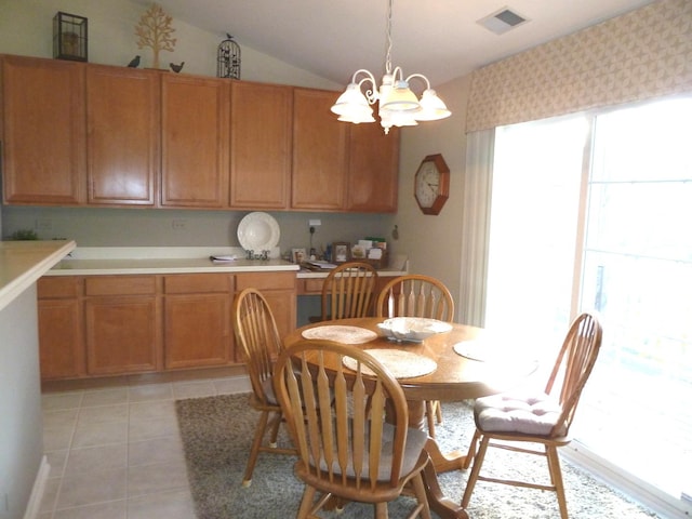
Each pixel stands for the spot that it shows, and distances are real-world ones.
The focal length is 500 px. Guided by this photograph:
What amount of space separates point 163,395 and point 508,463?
2.33 metres

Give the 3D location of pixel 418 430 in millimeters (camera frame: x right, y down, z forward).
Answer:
(296, 695, 2025)

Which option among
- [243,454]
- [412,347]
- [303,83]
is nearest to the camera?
[412,347]

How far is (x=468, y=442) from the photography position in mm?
2885

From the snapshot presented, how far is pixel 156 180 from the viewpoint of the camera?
3.80m

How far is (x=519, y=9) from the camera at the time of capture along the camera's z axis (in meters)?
2.54

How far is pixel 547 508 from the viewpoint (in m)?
2.26

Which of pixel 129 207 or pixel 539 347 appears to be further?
pixel 129 207

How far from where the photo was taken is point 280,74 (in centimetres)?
437

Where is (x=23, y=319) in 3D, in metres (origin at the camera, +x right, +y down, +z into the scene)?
(-1.35, 0.25, 2.09)

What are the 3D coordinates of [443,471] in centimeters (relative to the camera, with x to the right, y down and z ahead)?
(50, 108, 255)

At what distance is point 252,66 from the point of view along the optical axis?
169 inches

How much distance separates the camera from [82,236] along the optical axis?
3965mm

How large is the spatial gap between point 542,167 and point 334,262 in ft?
6.63

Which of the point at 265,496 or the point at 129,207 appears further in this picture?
the point at 129,207

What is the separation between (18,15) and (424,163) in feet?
10.5

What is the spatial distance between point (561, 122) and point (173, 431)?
2.90 metres

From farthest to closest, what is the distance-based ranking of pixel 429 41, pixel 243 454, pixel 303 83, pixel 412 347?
pixel 303 83 > pixel 429 41 > pixel 243 454 > pixel 412 347

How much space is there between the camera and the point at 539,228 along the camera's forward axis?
3.13m

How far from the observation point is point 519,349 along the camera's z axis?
229 centimetres

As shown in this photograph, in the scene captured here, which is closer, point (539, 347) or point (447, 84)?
point (539, 347)

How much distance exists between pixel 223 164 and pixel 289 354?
105 inches

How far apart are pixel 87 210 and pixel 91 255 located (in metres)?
0.36
